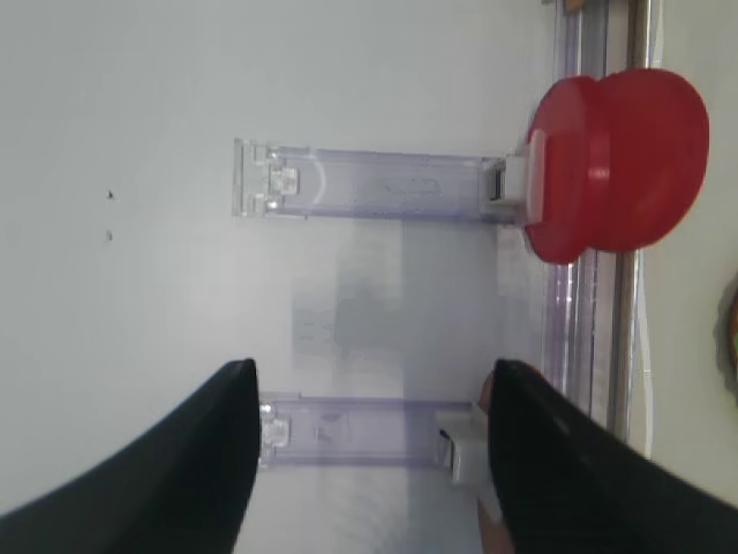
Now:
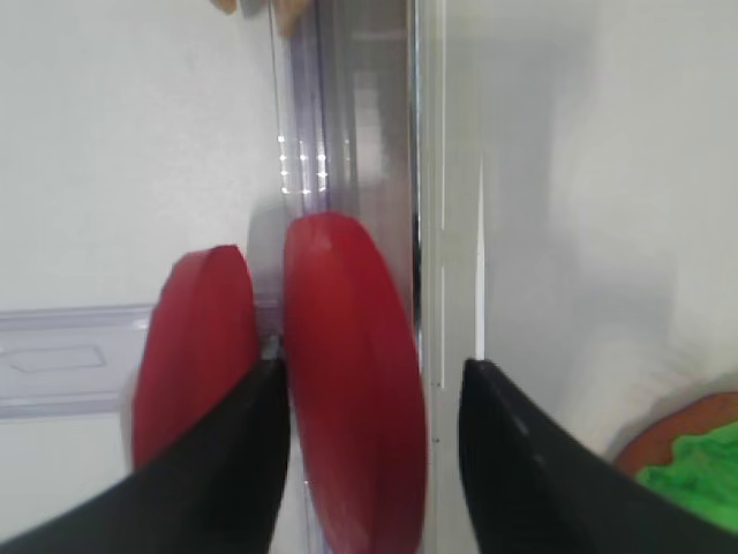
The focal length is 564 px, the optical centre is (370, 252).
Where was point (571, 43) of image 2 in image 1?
[714, 30]
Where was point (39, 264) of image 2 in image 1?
[412, 127]
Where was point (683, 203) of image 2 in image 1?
out of view
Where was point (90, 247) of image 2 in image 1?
[442, 119]
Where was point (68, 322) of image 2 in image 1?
[421, 163]
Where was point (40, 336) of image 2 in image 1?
[404, 170]
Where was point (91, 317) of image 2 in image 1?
[435, 161]
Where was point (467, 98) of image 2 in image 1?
[659, 54]
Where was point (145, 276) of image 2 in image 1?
[469, 139]
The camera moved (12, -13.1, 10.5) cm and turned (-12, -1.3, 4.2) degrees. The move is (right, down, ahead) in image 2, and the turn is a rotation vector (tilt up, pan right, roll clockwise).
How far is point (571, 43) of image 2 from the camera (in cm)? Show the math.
Match in image 1: (714, 30)
Lens distortion: small
With the camera's turn undone = (714, 30) rotated by (12, 1.3, -4.2) degrees = (751, -156)
Parallax in y = -156 - 43 = -199 px
Pixels from centre = -156 - 252 = -408 px
Depth = (focal length * move down - pixels from centre * move ahead) / parallax = (564 * (-13.1) - (-408) * 10.5) / (-199) = (-7388.4 - (-4284)) / (-199) = -3104.4 / (-199) = 15.6 cm
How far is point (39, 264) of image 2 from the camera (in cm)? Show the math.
Match in image 1: (412, 127)
Lens distortion: small
With the camera's turn undone = (412, 127) rotated by (12, 1.3, -4.2) degrees = (414, -9)
Parallax in x = 414 - 39 = 375 px
Pixels from centre = 414 - 370 = 44 px
Depth = (focal length * move right - pixels from centre * move ahead) / parallax = (564 * 12 - 44 * 10.5) / 375 = (6768 - 462) / 375 = 6306 / 375 = 16.8 cm
